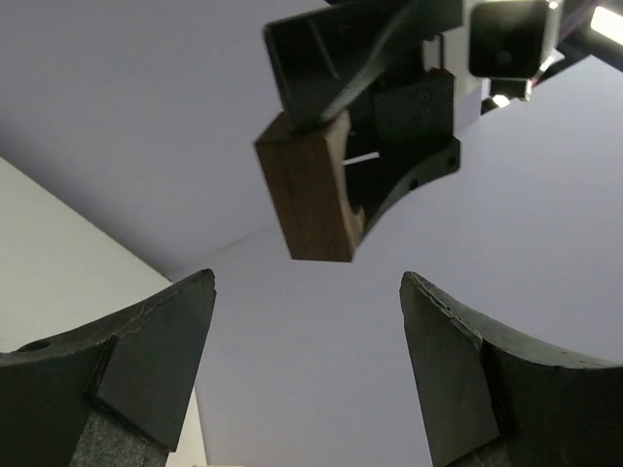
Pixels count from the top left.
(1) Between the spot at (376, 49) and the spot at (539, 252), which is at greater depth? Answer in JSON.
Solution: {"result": "spot at (539, 252)"}
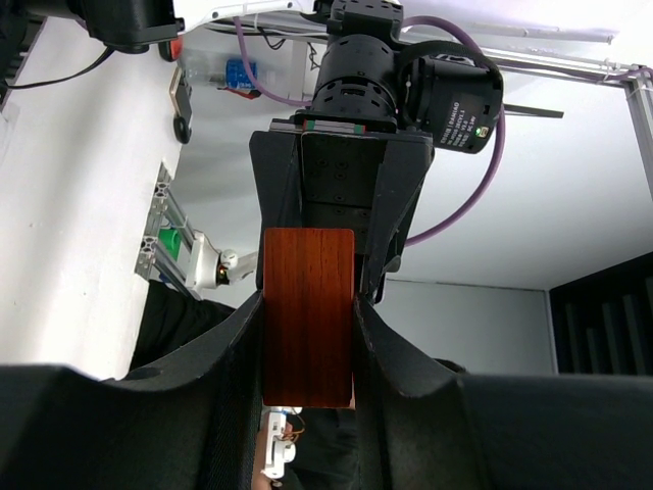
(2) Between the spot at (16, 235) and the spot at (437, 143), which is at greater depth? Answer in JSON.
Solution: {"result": "spot at (16, 235)"}
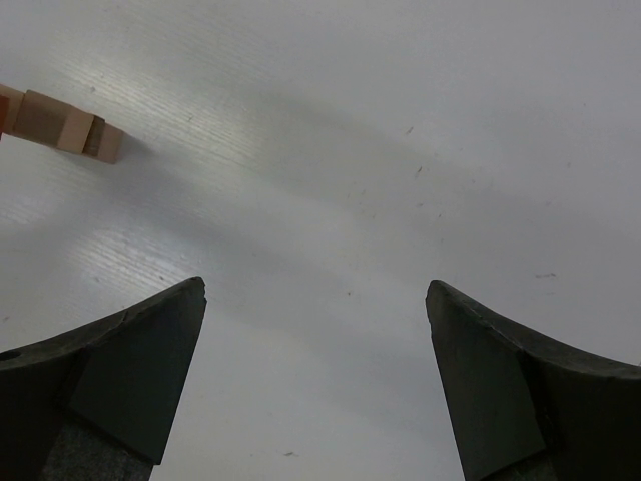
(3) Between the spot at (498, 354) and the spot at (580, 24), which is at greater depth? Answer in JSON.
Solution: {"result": "spot at (580, 24)"}
